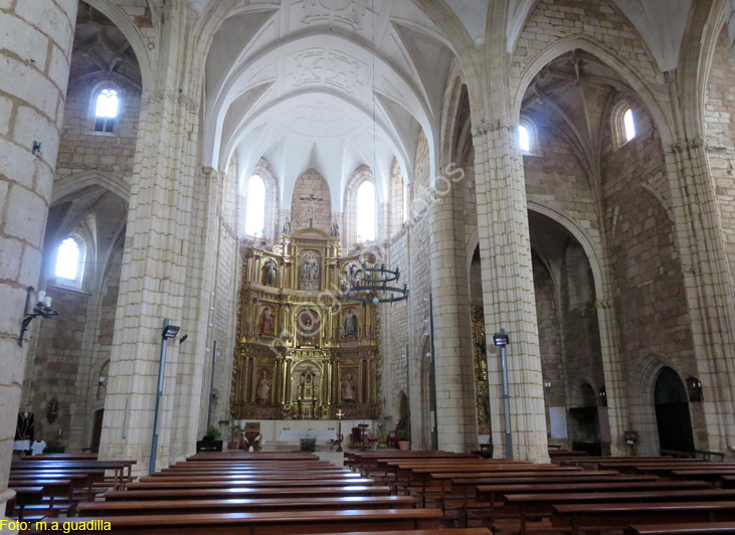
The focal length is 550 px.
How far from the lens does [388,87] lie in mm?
21889

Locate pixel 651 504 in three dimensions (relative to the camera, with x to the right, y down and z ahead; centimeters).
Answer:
(234, 195, 453)

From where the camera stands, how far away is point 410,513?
3.72 metres

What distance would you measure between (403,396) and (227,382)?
786 centimetres

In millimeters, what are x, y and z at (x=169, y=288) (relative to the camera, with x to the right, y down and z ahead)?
(-4261, 443, 11792)

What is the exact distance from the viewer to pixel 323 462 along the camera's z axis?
9.63 m

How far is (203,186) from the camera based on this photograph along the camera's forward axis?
18250mm

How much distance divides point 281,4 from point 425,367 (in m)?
14.3

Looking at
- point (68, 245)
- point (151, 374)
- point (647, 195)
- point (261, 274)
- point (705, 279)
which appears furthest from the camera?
point (261, 274)

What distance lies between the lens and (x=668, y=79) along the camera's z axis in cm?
1627

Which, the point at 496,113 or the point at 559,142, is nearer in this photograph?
the point at 496,113

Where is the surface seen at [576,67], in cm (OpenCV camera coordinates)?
(696, -664, 1827)

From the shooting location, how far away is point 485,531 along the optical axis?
3262mm

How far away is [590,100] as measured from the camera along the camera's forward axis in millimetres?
20019

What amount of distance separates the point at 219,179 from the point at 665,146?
16.4 metres

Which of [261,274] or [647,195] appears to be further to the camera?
[261,274]

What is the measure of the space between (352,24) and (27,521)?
61.6 ft

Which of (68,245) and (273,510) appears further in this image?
(68,245)

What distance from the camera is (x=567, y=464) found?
1152 centimetres

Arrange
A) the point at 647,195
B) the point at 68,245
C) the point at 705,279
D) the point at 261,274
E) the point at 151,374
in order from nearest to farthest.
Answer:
the point at 151,374
the point at 705,279
the point at 647,195
the point at 68,245
the point at 261,274

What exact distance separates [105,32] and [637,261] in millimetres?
18918

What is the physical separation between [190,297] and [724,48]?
59.4ft

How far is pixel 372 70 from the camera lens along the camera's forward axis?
21561mm
